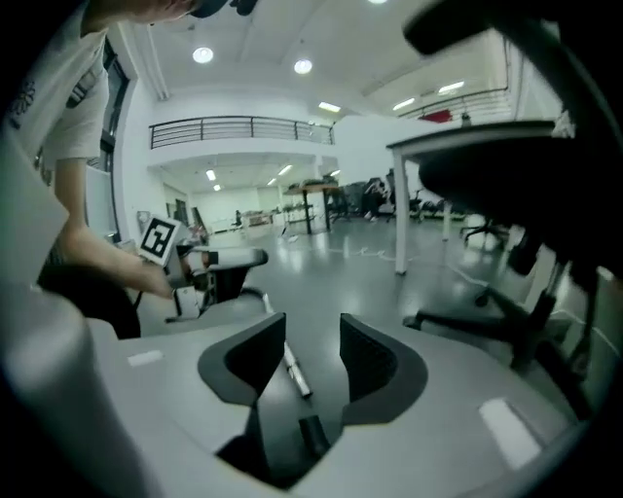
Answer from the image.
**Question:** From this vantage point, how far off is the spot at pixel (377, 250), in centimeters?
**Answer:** 122.5

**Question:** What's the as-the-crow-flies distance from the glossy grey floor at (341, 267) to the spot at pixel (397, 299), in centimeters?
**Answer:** 45.5

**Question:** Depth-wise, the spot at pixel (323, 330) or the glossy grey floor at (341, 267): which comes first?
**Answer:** spot at pixel (323, 330)

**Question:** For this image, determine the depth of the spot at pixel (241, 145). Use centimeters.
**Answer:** 348.8

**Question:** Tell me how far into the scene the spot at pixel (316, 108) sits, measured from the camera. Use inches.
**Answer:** 212.1

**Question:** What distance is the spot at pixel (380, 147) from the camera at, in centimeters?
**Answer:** 336.0

